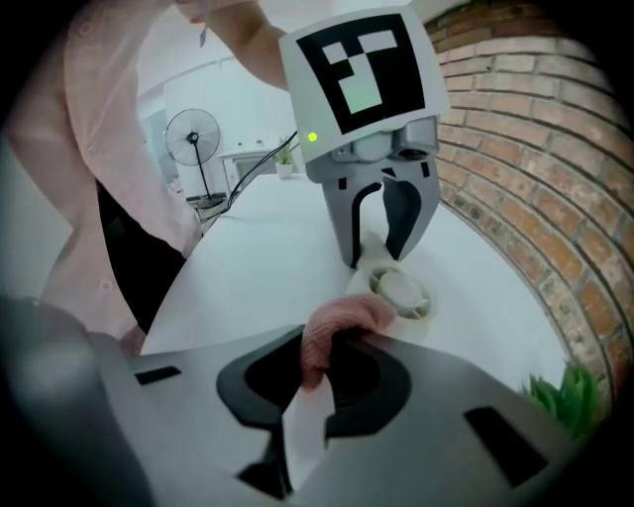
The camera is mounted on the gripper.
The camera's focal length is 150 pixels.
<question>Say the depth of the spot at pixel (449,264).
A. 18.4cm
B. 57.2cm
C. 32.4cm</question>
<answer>A. 18.4cm</answer>
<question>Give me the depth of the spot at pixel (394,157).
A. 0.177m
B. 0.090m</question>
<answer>B. 0.090m</answer>
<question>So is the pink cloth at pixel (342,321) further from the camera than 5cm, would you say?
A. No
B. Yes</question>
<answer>B. Yes</answer>
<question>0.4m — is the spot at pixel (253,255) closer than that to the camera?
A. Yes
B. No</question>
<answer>A. Yes</answer>
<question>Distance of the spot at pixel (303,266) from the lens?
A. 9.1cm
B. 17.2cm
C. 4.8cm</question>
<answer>B. 17.2cm</answer>
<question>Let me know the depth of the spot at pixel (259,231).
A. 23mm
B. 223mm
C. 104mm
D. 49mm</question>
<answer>B. 223mm</answer>
